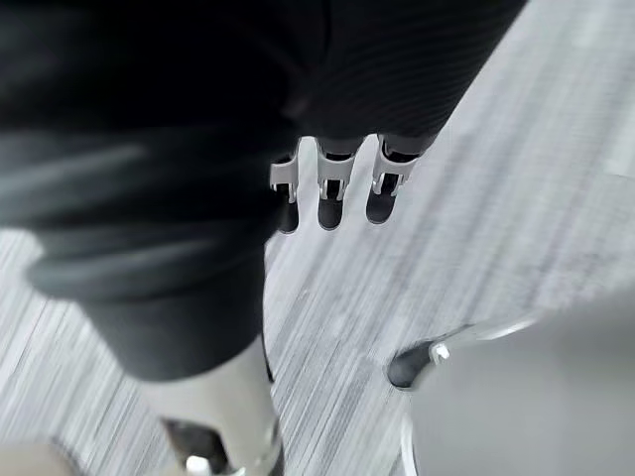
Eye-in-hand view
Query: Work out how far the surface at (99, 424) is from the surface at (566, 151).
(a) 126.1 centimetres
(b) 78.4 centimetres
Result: a
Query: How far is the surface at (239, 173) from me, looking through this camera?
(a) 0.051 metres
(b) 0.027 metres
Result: a
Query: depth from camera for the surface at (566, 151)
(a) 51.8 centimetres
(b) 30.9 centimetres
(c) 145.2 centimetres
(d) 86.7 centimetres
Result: a
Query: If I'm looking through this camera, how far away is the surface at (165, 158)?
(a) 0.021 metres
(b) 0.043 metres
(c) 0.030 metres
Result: b
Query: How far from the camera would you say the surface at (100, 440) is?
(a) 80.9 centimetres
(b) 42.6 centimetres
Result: a
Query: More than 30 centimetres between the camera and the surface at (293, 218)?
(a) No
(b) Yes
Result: a
